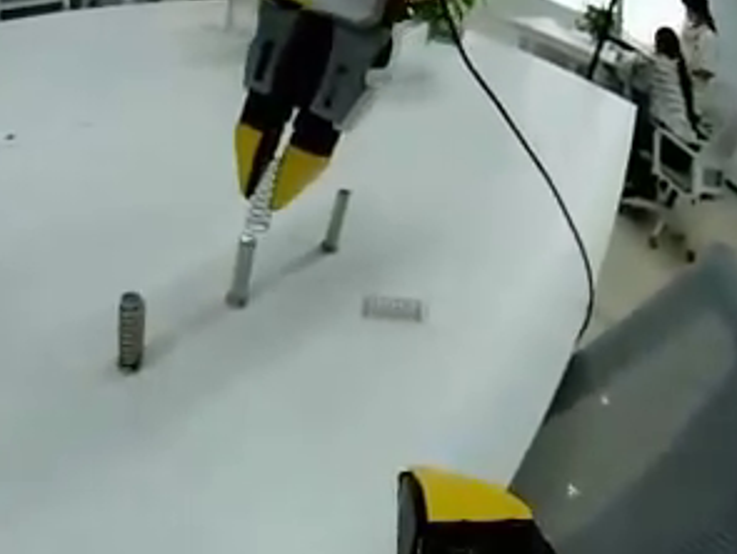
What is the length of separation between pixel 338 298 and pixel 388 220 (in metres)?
0.146

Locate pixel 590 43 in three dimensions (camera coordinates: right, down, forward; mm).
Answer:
(1778, -1613, 3433)

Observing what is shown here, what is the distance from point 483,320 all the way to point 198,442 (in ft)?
0.860

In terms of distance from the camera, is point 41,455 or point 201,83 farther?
point 201,83

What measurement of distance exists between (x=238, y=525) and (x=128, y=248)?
244 millimetres

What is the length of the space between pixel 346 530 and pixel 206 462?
0.086 metres

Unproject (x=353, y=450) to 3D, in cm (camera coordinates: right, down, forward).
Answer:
(-0.5, 10.4, 30.9)

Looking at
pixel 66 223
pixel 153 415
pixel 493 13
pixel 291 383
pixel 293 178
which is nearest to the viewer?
pixel 153 415

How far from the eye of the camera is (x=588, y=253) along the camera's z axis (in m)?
0.612

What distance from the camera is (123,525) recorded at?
8.81 inches

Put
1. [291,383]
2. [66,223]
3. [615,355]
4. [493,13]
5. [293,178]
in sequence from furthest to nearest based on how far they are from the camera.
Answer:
[493,13], [615,355], [66,223], [291,383], [293,178]

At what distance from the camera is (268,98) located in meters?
0.302

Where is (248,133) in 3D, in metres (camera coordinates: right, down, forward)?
(-0.072, -0.089, 0.311)

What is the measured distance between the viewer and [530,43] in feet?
10.608

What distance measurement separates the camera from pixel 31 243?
35.5 centimetres

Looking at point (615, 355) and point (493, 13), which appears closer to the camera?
point (615, 355)

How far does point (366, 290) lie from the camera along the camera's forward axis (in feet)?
1.421

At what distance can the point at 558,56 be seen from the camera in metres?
3.234

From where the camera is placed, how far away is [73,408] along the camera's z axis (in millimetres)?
263

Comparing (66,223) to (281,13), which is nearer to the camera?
(281,13)

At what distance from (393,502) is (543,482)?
153mm

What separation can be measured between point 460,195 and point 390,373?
321 mm

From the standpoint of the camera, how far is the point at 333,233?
17.87 inches
